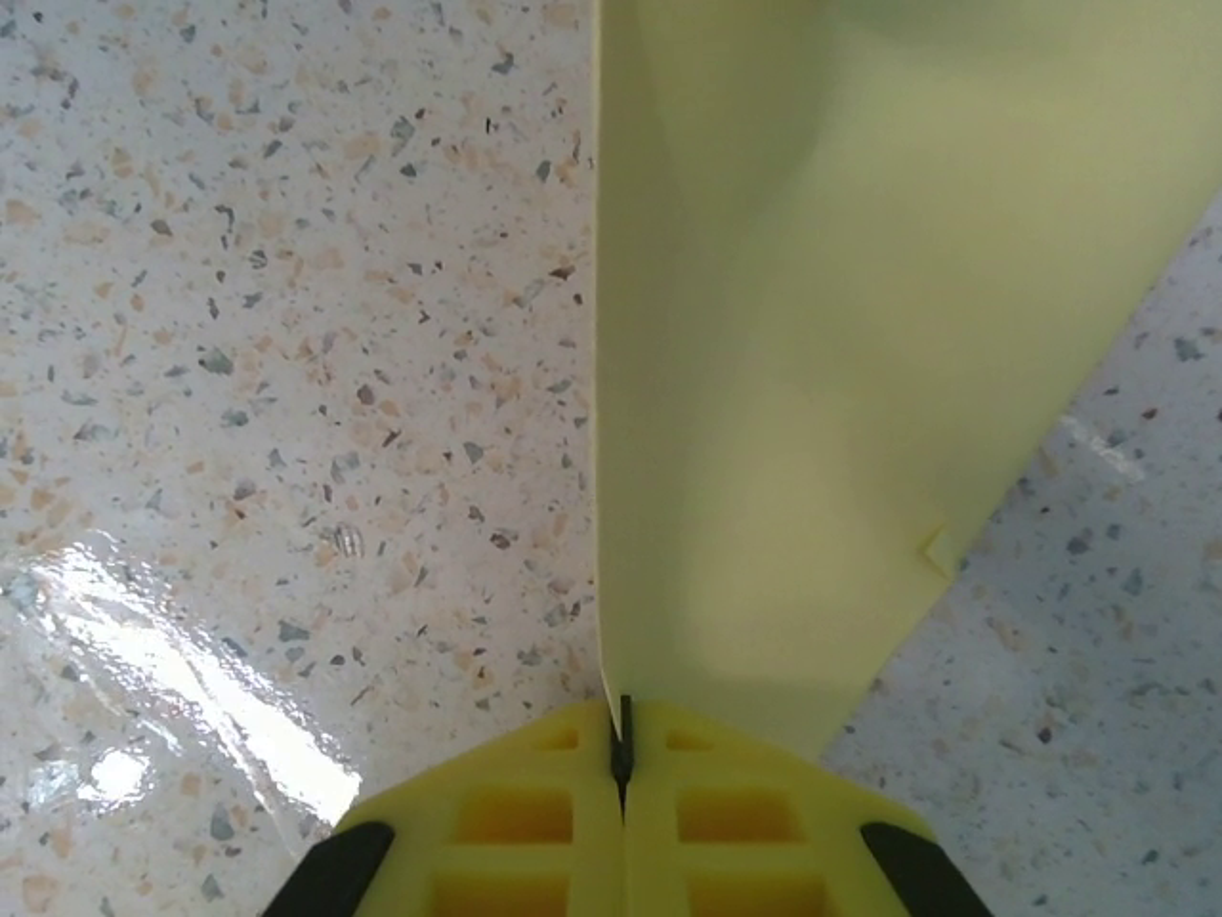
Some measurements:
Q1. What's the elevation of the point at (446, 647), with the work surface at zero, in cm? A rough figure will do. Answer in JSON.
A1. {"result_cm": 0}

